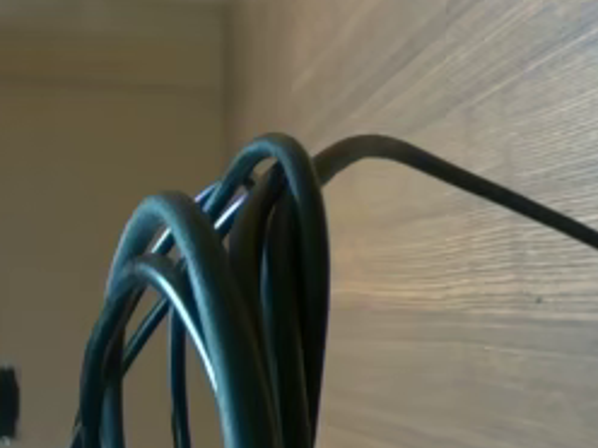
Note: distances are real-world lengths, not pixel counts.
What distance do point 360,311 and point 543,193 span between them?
232 millimetres

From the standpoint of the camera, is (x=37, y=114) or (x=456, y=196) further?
(x=37, y=114)

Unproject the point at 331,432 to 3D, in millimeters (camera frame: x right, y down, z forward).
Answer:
(25, 163, 607)

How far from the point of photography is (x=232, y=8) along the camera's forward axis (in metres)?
0.956

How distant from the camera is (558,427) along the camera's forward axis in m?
0.321

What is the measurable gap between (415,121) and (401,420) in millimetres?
180

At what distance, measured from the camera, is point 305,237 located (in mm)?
97

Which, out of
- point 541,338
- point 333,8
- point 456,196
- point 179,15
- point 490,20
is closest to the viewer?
point 541,338

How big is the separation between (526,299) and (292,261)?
0.268 metres

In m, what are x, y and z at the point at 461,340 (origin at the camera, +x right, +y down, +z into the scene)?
(0.083, 0.060, 0.401)

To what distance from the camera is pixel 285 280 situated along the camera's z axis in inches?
3.74

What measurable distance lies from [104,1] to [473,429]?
2.474 feet

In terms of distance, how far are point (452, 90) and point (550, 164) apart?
0.097 meters

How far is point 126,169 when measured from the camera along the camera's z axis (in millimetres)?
957

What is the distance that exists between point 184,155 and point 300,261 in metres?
0.894

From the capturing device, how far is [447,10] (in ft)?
1.352

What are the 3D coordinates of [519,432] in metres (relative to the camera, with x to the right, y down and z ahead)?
(0.099, 0.093, 0.349)

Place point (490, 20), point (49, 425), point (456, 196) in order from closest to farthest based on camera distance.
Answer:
point (490, 20), point (456, 196), point (49, 425)

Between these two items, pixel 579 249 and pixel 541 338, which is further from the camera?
pixel 541 338

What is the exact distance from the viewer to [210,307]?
83 mm

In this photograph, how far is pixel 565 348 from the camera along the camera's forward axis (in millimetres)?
317

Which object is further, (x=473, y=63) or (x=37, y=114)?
(x=37, y=114)

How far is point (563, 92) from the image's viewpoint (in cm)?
31.6
